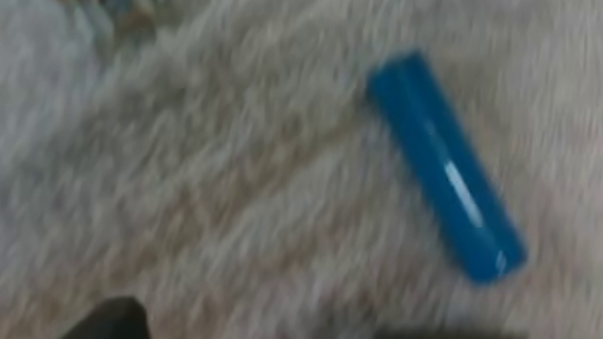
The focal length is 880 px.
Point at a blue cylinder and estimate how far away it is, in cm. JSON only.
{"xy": [477, 228], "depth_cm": 23.9}
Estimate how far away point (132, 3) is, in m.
0.250
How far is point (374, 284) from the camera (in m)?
0.252
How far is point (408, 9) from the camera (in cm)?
25.9
